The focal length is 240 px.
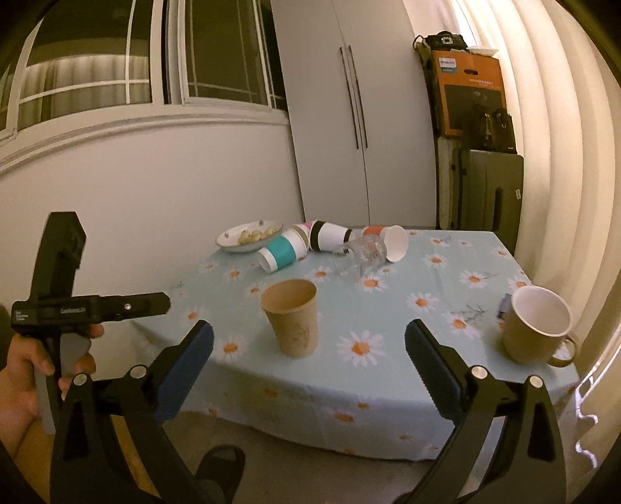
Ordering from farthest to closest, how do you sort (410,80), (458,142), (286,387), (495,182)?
(410,80), (458,142), (495,182), (286,387)

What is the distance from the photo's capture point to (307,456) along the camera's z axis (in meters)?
0.456

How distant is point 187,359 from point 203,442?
2.315ft

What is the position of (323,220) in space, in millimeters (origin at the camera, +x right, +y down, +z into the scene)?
(122, -294, 1847)

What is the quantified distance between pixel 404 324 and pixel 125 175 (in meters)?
0.876

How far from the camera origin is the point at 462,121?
2.985ft

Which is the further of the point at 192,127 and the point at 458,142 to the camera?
the point at 458,142

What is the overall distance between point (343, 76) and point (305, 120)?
1.448ft

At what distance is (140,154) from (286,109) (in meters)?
1.285

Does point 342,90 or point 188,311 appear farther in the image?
point 342,90

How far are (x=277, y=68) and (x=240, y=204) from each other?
1187 millimetres

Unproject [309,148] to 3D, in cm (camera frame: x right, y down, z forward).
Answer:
(1.2, -80.1, 161.9)

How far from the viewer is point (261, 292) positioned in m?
0.453

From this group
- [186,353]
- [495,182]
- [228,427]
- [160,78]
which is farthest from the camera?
[495,182]

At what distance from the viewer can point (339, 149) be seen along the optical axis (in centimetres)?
154.8

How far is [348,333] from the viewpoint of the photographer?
1.047 ft

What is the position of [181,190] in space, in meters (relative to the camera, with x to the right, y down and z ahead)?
(-0.507, -0.269, 0.831)

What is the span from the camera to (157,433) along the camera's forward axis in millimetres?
42

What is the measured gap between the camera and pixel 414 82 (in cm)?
113.5

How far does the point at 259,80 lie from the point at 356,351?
5.578ft

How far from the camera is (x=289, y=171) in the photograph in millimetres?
1687

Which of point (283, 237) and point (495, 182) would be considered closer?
point (283, 237)

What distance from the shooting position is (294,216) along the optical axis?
70.94 inches
